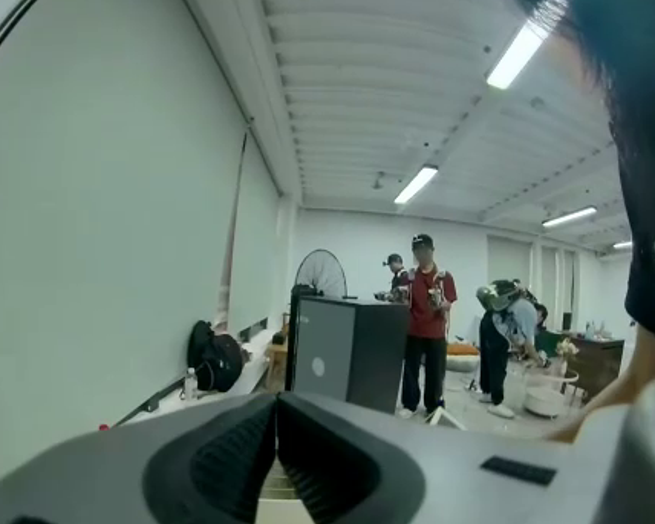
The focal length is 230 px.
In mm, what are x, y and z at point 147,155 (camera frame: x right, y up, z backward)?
(-716, 468, -729)

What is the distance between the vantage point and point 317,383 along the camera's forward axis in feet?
3.072

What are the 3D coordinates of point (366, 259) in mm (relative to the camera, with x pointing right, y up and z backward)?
(710, 44, -4264)

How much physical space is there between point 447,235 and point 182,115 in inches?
185.73

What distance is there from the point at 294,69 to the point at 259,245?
1808 mm

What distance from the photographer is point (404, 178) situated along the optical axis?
11.302ft

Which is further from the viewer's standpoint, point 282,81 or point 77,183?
point 282,81

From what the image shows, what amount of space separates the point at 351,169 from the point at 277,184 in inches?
42.45

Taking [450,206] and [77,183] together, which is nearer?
[77,183]

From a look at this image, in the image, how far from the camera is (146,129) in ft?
2.264

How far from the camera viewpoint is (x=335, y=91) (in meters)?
1.886

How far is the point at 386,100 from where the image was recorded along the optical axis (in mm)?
1976

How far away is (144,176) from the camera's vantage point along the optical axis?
728 mm

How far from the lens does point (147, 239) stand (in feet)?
2.586

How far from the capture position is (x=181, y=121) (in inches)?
36.42

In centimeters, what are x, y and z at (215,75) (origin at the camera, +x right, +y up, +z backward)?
(-66.1, 125.2, -117.7)

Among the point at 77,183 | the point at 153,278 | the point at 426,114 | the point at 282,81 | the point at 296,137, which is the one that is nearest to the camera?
the point at 77,183

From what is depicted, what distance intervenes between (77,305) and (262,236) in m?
2.300

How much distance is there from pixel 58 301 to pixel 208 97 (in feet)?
4.594

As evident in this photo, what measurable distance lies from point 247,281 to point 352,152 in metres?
2.062

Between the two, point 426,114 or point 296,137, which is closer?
point 426,114

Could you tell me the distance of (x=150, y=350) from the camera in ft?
2.677

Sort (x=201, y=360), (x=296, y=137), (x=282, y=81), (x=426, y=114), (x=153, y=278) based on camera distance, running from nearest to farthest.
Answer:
(x=153, y=278) → (x=201, y=360) → (x=282, y=81) → (x=426, y=114) → (x=296, y=137)
